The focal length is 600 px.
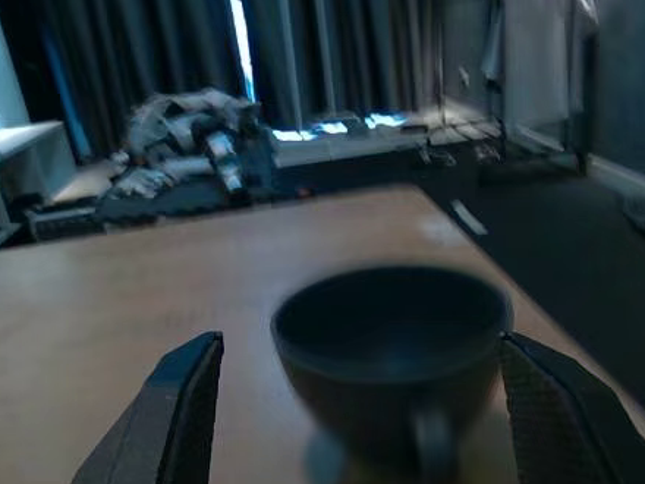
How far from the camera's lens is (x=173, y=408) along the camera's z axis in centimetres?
7.9

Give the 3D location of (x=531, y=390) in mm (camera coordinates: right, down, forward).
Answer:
(33, 24, 95)

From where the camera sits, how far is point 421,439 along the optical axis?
191 millimetres

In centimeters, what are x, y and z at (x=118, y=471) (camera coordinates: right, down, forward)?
(-2.5, 2.8, 6.9)

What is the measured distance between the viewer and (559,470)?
8.2cm

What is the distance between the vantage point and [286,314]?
24.4cm

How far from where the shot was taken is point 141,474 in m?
0.069

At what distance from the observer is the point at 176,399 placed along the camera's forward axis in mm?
81

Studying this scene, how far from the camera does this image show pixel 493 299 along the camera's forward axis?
237 millimetres

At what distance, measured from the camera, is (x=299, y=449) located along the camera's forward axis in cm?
24.1

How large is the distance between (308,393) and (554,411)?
0.426 feet

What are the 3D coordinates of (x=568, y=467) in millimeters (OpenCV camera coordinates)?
(33, 30, 80)

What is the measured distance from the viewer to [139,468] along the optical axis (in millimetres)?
70

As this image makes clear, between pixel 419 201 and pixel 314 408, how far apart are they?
35.7 cm
